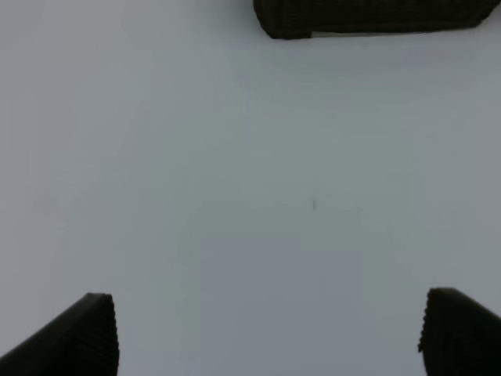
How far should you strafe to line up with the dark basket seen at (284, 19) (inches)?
I'd say 1.2 inches to the right.
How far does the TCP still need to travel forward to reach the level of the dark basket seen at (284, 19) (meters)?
The dark basket seen at (284, 19): 0.430 meters.
